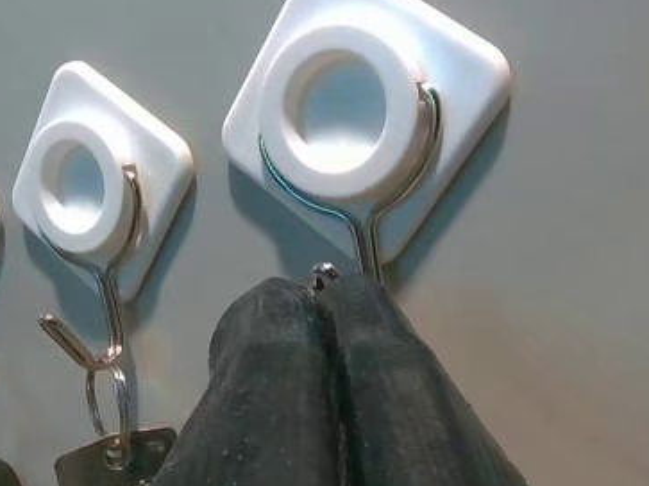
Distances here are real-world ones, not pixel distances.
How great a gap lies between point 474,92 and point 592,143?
0.70 inches

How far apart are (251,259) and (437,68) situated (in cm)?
4.8

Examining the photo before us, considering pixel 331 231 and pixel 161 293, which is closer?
pixel 331 231

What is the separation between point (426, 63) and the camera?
0.110 metres

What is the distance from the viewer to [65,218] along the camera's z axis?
0.481ft

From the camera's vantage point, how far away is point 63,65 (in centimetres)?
14.5

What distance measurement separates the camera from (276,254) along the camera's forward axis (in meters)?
0.130

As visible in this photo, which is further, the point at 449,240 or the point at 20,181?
the point at 20,181

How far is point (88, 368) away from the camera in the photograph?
151 millimetres

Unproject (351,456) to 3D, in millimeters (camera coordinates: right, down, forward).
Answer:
(2, 20, 66)

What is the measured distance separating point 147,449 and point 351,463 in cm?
8.4

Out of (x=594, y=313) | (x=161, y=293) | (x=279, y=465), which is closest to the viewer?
(x=279, y=465)

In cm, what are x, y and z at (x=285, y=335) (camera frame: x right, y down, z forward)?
(-0.4, 1.0, 7.9)

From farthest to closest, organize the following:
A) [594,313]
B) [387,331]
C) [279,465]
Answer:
[594,313]
[387,331]
[279,465]

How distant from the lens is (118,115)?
139mm

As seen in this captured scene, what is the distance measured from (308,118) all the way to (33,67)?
71mm

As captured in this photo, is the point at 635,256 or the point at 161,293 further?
the point at 161,293

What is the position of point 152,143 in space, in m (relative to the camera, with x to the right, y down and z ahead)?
(-0.033, -0.019, 0.137)

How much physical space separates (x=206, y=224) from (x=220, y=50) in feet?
0.105

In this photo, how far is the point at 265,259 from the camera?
131 millimetres

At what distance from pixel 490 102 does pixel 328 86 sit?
0.084 feet

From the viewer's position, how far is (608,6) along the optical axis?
0.100 meters

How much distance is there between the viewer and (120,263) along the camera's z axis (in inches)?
5.70
